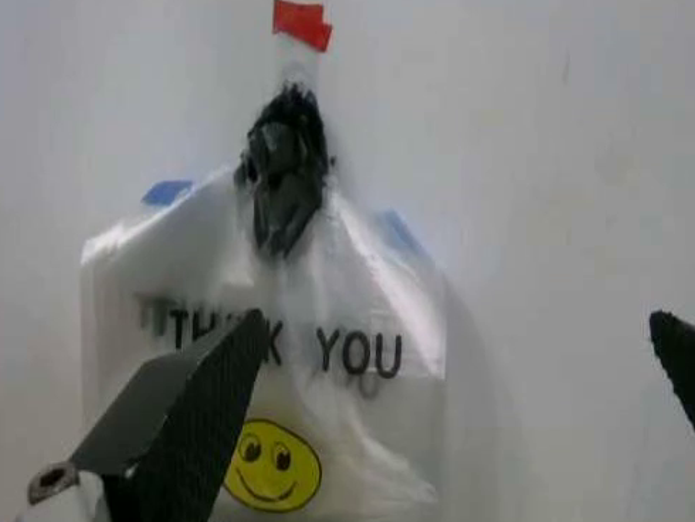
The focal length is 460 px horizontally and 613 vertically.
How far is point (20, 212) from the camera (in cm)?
47.6
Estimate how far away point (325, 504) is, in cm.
43.7
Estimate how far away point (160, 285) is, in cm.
43.4
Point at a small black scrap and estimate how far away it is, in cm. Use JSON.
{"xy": [281, 170], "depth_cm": 41.5}
